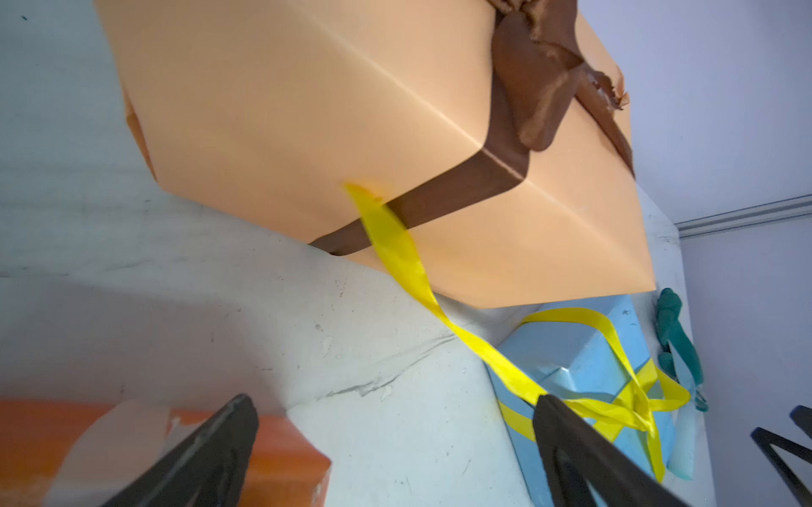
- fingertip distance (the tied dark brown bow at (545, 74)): 11.2 cm
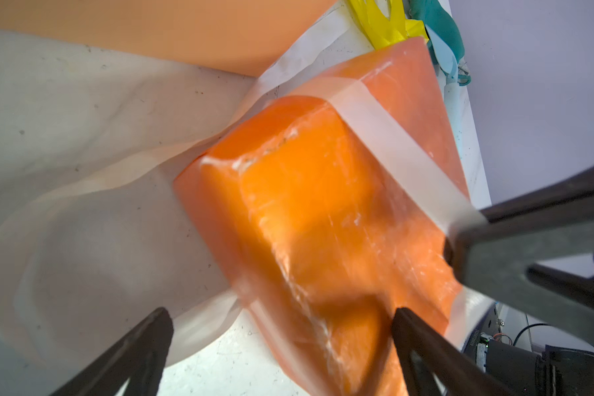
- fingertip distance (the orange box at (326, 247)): 4.0 cm
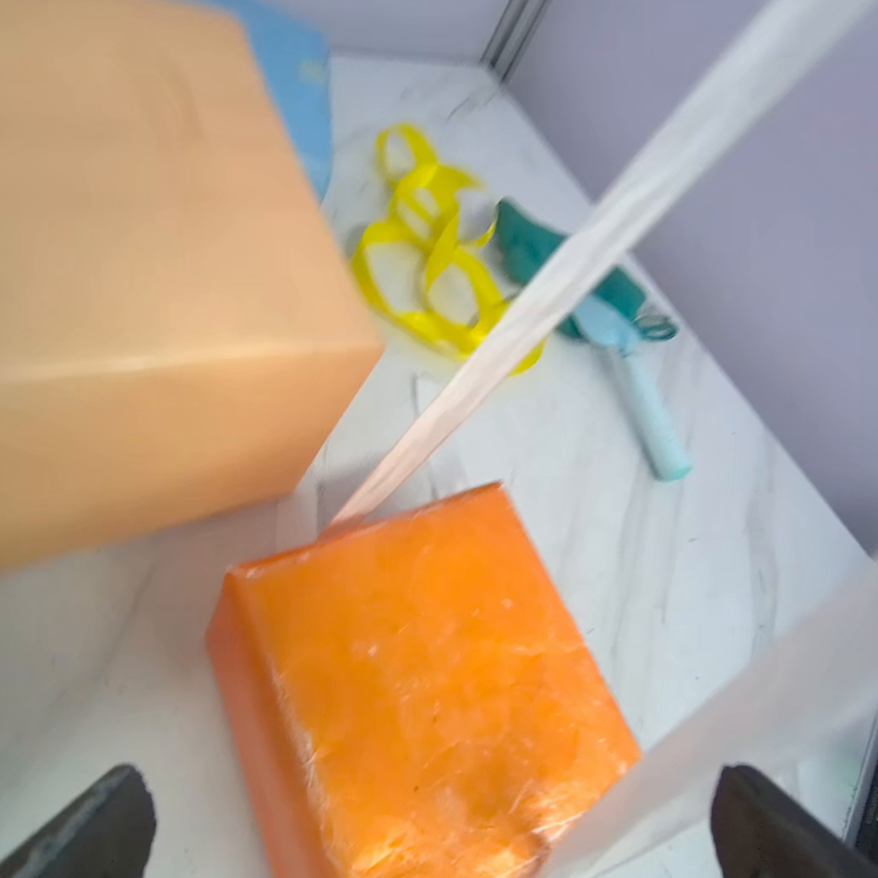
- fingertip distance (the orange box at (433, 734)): 11.4 cm
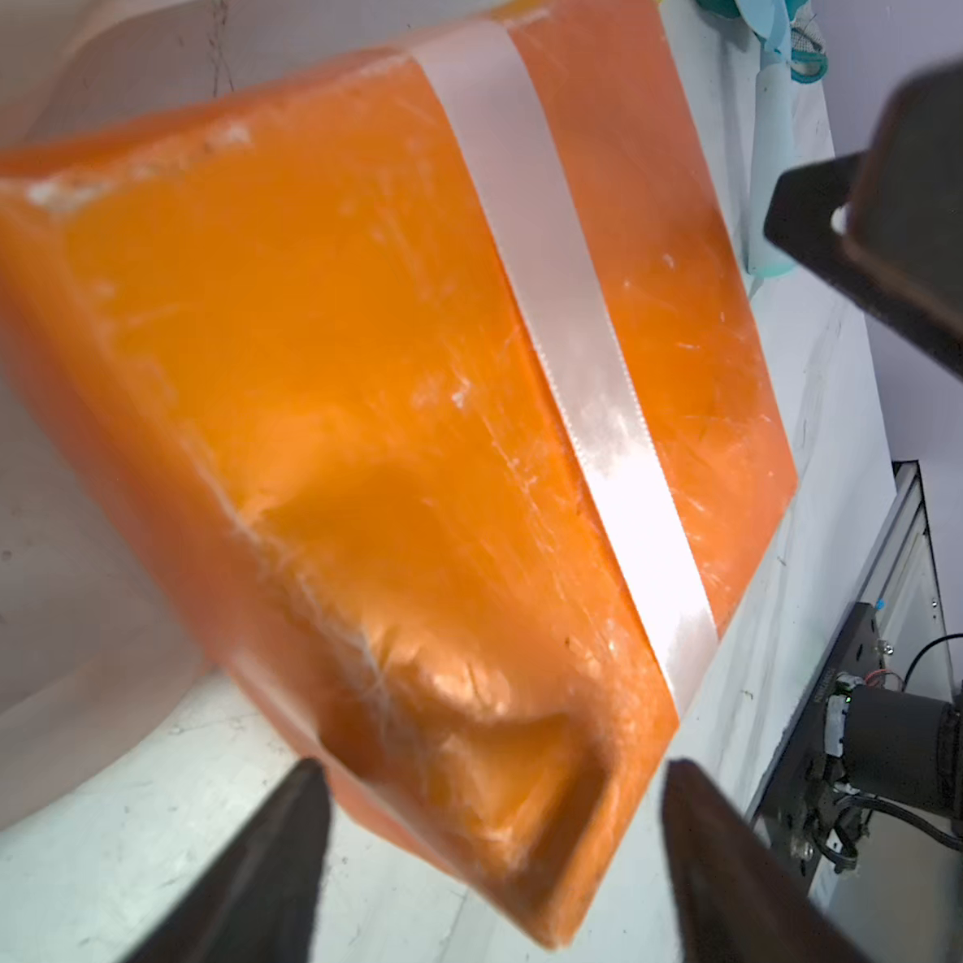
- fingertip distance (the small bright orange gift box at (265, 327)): 7.9 cm
